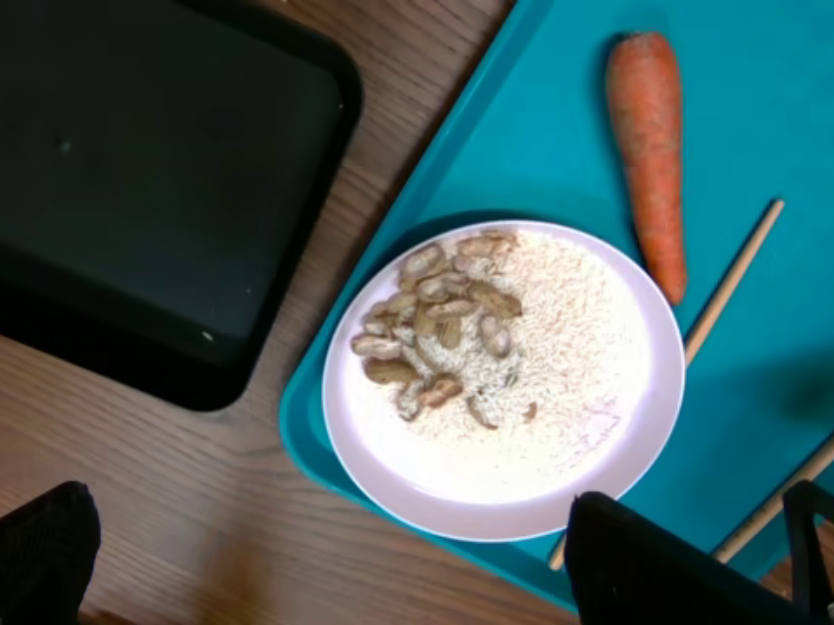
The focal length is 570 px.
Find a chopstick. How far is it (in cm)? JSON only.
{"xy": [742, 261], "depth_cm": 28.1}
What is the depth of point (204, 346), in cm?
31.6
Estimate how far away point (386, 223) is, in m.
0.28
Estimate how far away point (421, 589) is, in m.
0.37
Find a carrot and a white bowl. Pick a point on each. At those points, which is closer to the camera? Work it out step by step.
Carrot: pixel (642, 75), depth ≈ 23.8 cm
White bowl: pixel (489, 521), depth ≈ 32.7 cm
Compare the depths: 23.8 < 32.7
Closer to the camera: carrot
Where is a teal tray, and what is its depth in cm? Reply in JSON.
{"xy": [781, 58], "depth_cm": 25.4}
